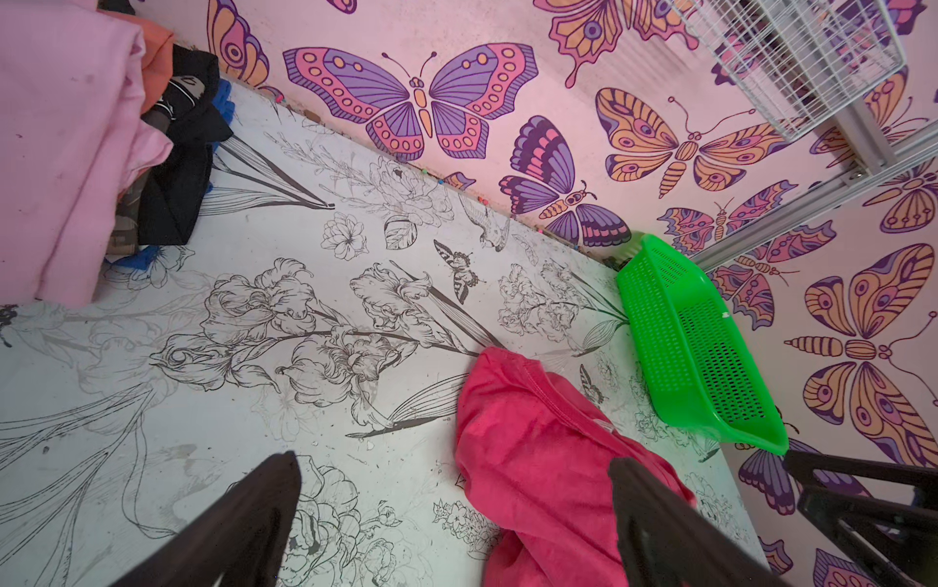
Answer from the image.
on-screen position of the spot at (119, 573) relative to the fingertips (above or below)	Below
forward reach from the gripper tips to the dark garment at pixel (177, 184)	228 mm
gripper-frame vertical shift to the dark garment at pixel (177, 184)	Up: 34 mm
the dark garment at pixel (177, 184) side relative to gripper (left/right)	Left
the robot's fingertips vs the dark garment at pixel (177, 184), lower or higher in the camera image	Lower
